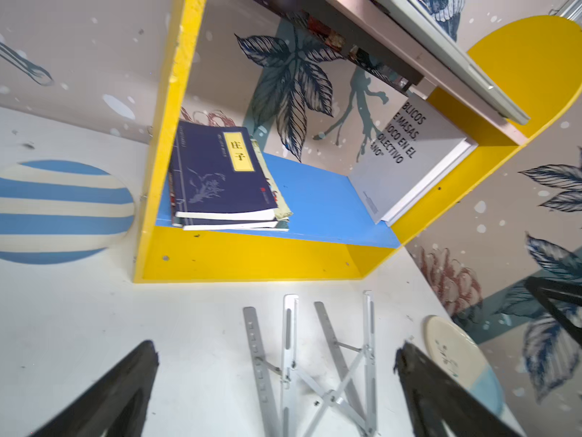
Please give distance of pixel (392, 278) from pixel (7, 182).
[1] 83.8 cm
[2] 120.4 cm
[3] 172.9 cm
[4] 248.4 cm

[1]

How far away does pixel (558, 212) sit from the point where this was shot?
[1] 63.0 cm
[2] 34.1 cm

[1]

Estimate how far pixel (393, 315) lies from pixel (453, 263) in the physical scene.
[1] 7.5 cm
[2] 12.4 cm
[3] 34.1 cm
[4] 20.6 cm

[3]

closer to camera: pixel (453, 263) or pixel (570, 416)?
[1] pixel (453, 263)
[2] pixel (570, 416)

[2]

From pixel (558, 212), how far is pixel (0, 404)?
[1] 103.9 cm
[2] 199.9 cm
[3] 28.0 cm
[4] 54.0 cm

[1]

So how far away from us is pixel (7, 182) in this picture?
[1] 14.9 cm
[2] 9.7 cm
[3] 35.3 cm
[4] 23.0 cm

[3]

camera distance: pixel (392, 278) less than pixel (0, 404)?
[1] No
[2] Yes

[1]

